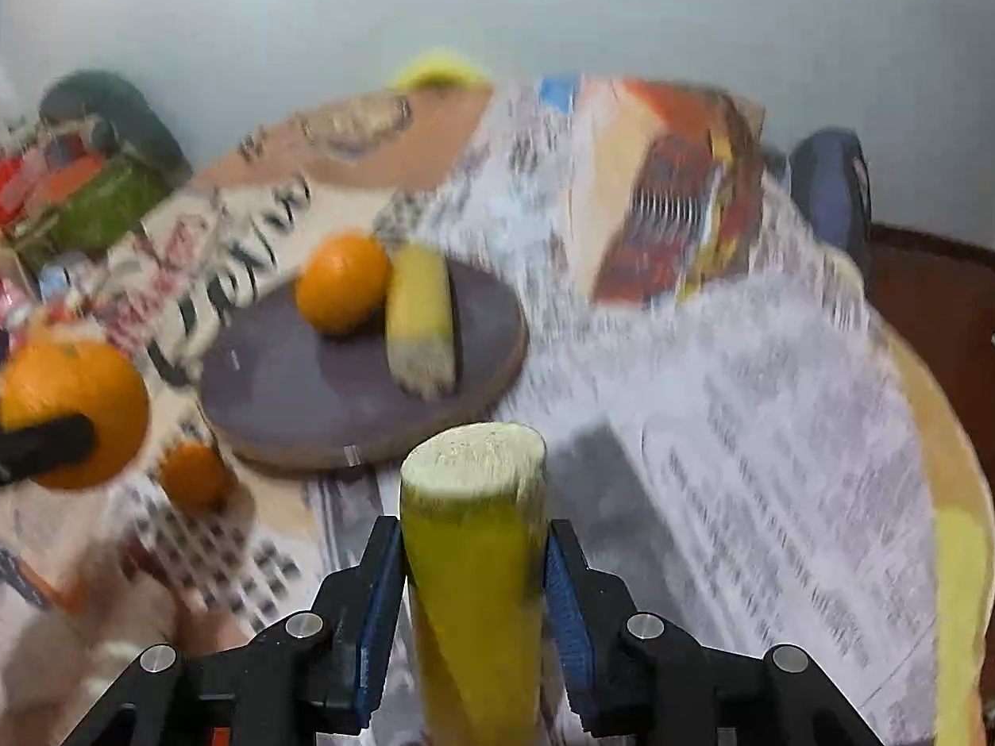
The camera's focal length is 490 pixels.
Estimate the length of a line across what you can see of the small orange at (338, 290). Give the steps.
Actual span ≈ 6.3 cm
Opposite edges: (312, 325), (376, 240)
Span in the image = √((376 - 312)² + (325 - 240)²) = 106 px
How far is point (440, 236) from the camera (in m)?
0.36
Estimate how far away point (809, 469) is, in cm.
18.8
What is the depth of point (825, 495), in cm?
17.9
